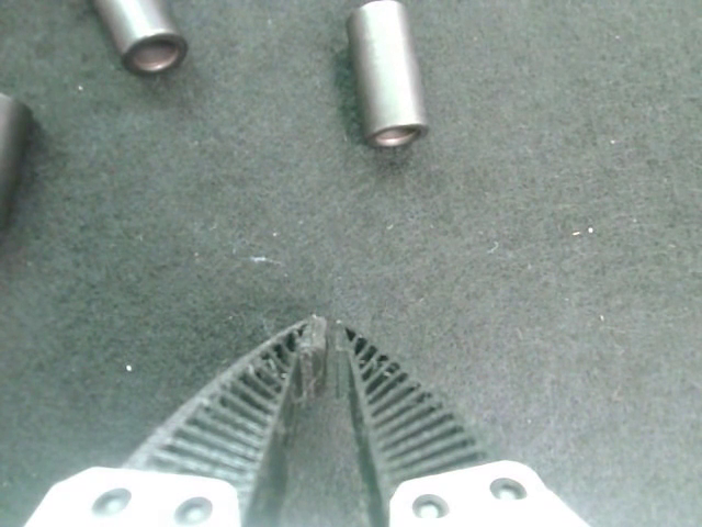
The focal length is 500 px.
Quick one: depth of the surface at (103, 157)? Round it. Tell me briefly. Estimated at 0.15 metres.
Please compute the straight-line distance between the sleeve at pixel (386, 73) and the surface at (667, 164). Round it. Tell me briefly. Around 0.09 metres.
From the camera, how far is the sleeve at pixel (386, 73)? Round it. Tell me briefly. Maybe 0.13 metres.
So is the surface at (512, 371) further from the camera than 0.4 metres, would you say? no
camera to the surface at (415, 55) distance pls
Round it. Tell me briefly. Maybe 0.14 metres.
